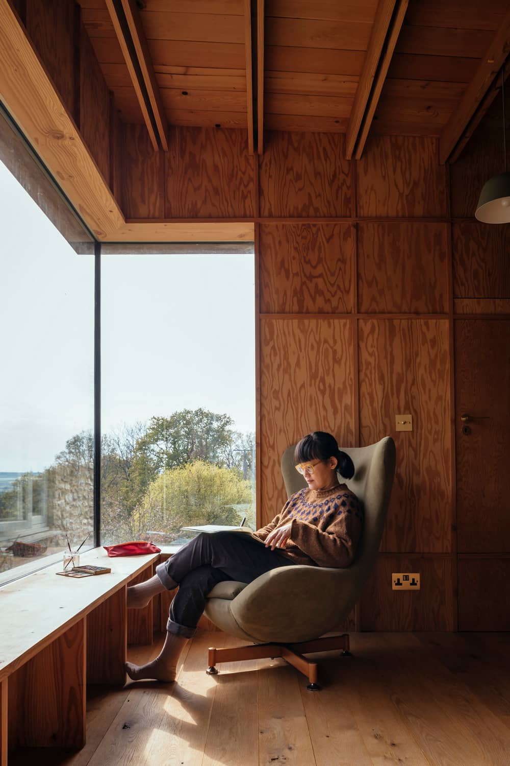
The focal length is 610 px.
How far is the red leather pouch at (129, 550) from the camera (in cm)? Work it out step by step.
Edges: (106, 554), (159, 548)
True size ≈ 28.4 cm
Apparent size = sqrt((159 - 106)^2 + (554 - 548)^2) = 53 px
Distance from the camera = focal length * true size / apparent size = 610 * 28.4 / 53 = 326.9 cm
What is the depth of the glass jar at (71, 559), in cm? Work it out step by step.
Edges: (70, 551), (70, 569)
True size ≈ 8.0 cm
Apparent size = 569 - 551 = 18 px
Distance from the camera = focal length * true size / apparent size = 610 * 8.0 / 18 = 271.1 cm
